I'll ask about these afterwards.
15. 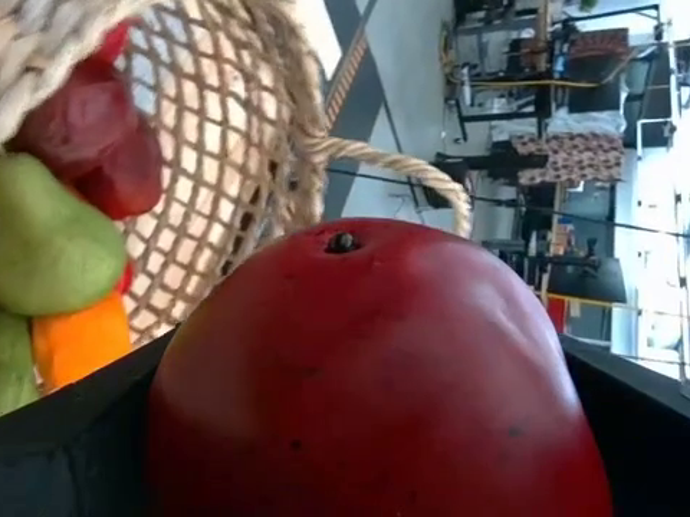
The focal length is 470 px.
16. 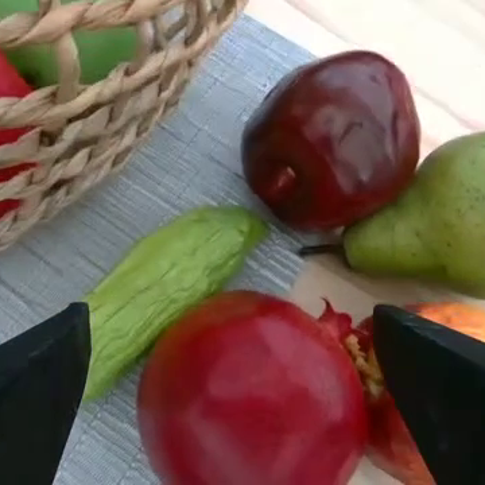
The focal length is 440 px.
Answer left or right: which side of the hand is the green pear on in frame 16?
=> right
